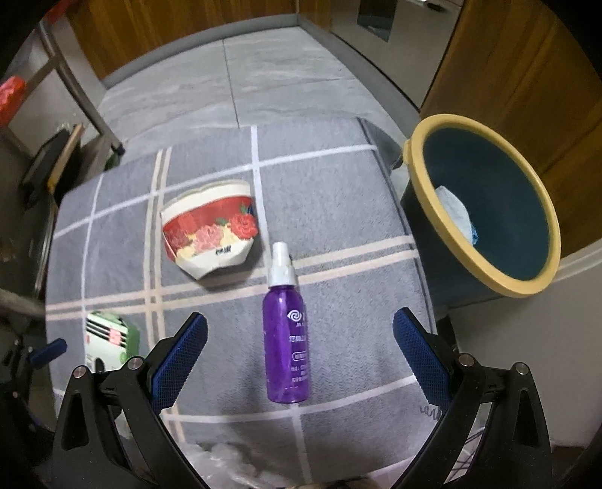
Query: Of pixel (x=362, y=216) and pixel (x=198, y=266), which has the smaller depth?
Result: Pixel (x=198, y=266) is closest.
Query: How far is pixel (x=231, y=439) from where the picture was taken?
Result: Roughly 14.8 cm from the viewpoint.
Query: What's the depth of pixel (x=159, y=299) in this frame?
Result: Close to 19.3 cm.
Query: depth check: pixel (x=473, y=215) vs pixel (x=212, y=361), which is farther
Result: Pixel (x=473, y=215) is deeper.
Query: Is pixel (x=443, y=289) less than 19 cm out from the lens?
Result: No.
